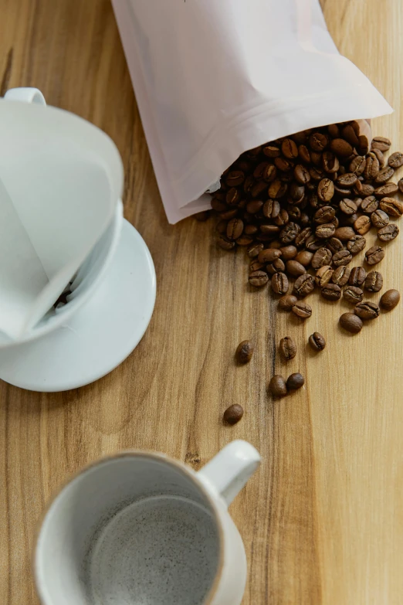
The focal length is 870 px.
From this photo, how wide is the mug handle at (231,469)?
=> Around 0.017 meters.
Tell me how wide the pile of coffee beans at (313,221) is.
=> Around 0.108 meters.
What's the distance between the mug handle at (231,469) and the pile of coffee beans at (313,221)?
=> Around 0.172 meters.
